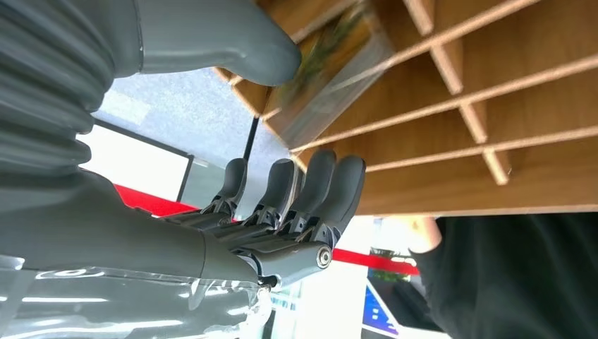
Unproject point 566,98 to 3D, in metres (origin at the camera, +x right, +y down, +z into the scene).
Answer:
(0.095, -0.026, 0.106)

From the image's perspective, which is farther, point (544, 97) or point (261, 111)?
point (261, 111)

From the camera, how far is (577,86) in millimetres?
105

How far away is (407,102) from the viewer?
0.126 meters

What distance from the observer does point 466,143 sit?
126mm

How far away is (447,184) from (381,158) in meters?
0.037

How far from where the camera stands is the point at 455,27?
9.3 centimetres

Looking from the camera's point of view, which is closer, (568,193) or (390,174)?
(568,193)

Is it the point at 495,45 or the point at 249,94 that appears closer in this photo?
the point at 495,45

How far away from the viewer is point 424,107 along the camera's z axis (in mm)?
119

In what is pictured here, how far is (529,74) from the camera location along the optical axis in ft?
0.310

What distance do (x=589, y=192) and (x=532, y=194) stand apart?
1.7 centimetres

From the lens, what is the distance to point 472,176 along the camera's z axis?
14.8 cm

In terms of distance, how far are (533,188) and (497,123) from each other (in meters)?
0.034

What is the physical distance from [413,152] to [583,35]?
0.069 metres

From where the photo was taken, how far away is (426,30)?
3.91 inches

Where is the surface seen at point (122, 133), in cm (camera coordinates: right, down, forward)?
(-128.3, -29.5, 220.2)

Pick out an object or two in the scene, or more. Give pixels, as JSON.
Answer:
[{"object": "card", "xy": [331, 67]}]
